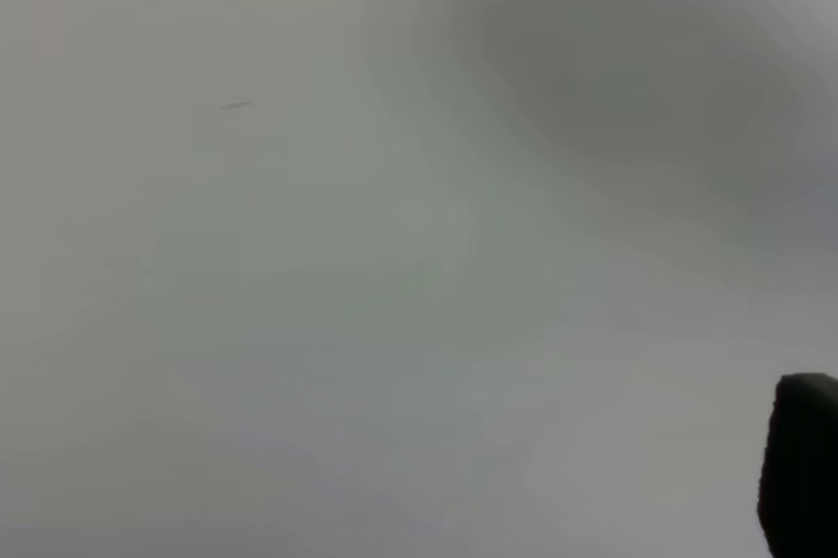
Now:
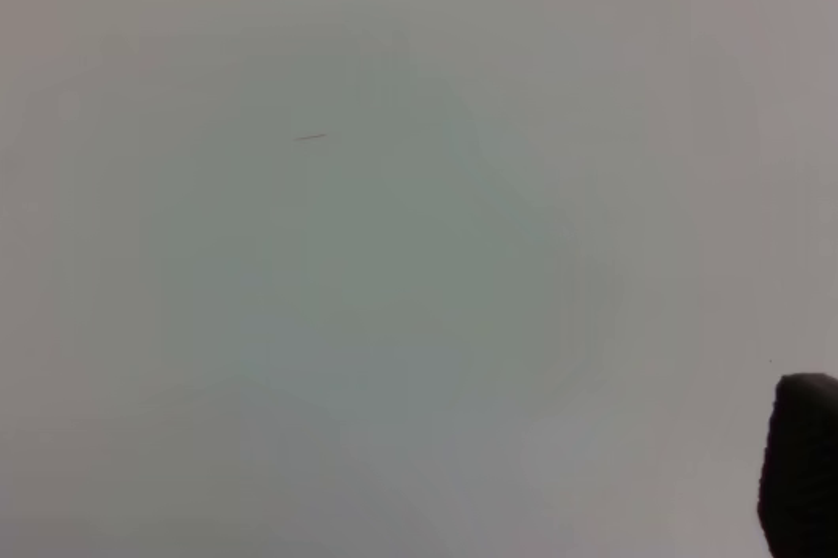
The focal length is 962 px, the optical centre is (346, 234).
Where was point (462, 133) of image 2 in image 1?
[390, 92]
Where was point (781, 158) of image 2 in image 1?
[706, 96]
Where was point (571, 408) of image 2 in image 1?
[515, 362]
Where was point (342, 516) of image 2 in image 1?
[294, 490]
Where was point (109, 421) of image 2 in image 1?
[49, 415]
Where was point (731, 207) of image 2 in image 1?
[660, 149]
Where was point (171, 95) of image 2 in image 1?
[87, 72]
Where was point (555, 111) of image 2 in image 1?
[482, 63]
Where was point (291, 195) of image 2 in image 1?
[220, 168]
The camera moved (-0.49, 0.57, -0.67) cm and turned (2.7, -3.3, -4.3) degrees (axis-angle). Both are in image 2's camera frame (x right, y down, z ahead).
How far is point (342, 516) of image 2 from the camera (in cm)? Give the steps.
Match in image 1: (294, 490)
Lens distortion: small
Corrected for the turn = (294, 490) rotated by (-2.7, 3.3, 4.3) degrees = (328, 536)
Disparity in y = 536 − 516 = 20 px
Pixels from centre = 536 − 234 = 302 px
Depth = (focal length × move down − pixels from centre × move ahead) / disparity = (962 × 0.57 − 302 × (-0.67)) / 20 = (548.34 − (-202.34)) / 20 = 750.68 / 20 = 37.5 cm
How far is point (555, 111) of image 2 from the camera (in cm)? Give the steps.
Match in image 1: (482, 63)
Lens distortion: small
Corrected for the turn = (482, 63) rotated by (-2.7, 3.3, 4.3) degrees = (549, 121)
Disparity in y = 121 − 111 = 10 px
Pixels from centre = 121 − 234 = -113 px
Depth = (focal length × move down − pixels from centre × move ahead) / disparity = (962 × 0.57 − (-113) × (-0.67)) / 10 = (548.34 − 75.71) / 10 = 472.63 / 10 = 47.3 cm
